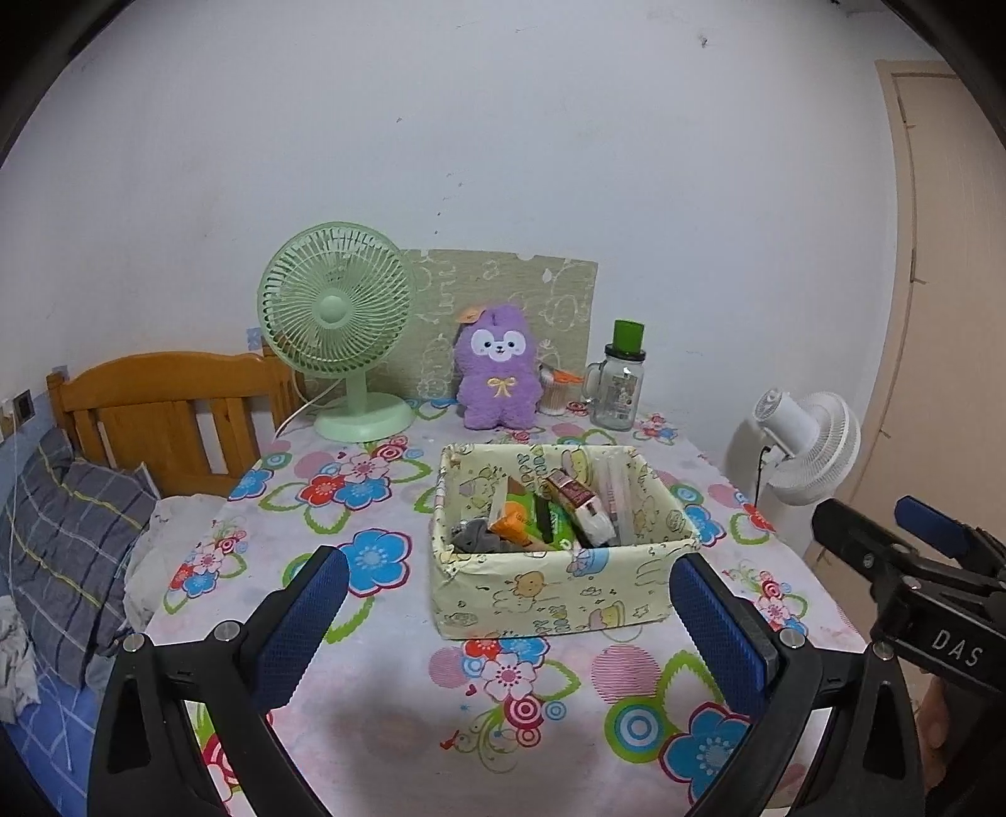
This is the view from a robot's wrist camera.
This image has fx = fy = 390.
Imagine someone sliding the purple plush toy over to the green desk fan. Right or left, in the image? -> left
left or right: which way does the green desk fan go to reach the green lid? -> right
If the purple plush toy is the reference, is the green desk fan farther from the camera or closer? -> closer
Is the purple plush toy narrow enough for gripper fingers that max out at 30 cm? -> Yes
